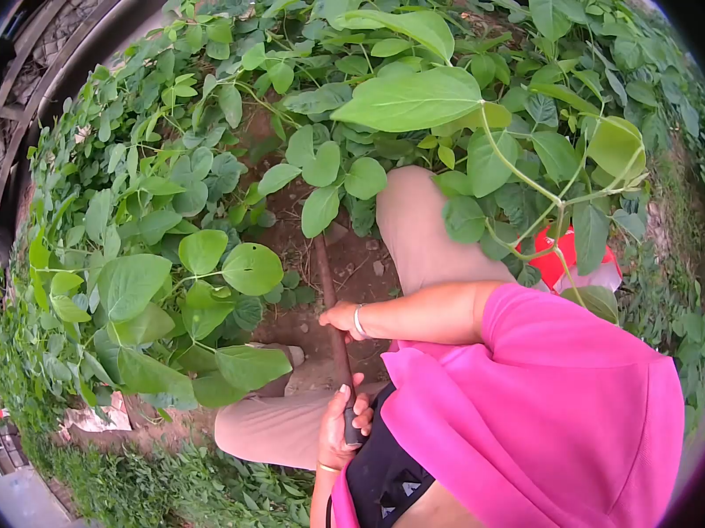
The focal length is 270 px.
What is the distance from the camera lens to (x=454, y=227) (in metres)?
0.34

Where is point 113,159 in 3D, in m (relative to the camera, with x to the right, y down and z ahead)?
(-0.562, -0.254, 0.420)

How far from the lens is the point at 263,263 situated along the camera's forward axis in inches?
12.08

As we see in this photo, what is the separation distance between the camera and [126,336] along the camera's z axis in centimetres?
22.5

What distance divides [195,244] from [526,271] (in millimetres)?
545

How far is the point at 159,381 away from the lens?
0.779 ft

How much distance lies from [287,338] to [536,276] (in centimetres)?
72.5

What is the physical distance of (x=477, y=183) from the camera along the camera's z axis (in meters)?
0.26

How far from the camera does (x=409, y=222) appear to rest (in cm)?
39.2

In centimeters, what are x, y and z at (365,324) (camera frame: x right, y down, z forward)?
(2.0, 9.3, 41.0)

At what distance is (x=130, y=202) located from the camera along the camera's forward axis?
351 millimetres

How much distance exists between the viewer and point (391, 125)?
0.12 meters

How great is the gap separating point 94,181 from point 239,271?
3.627 feet

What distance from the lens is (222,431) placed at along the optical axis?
1.249 ft

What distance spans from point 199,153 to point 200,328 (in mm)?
341

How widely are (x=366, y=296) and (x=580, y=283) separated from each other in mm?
716

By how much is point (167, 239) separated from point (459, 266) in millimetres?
484

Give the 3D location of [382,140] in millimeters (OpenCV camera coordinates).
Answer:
(46, -178, 361)
